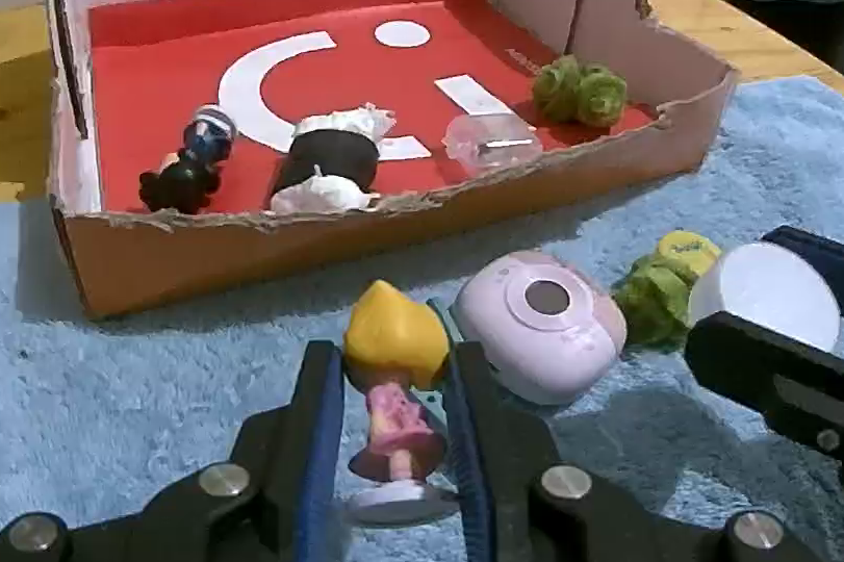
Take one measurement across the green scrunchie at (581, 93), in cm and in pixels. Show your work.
Real size ≈ 4.4 cm
Edges: (532, 85), (627, 98)
Size in the image = √((627 − 532)² + (98 − 85)²) = 96 px
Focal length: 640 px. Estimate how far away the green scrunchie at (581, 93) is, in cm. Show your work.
Depth = focal length × real size ÷ size in the image = 640 × 4.4 ÷ 96 = 29.3 cm
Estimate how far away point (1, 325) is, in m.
0.18
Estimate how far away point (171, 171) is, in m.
0.22
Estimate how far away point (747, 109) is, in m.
0.35
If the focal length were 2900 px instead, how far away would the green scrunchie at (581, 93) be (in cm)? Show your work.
Depth = focal length × real size ÷ size in the image = 2900 × 4.4 ÷ 96 = 132.9 cm
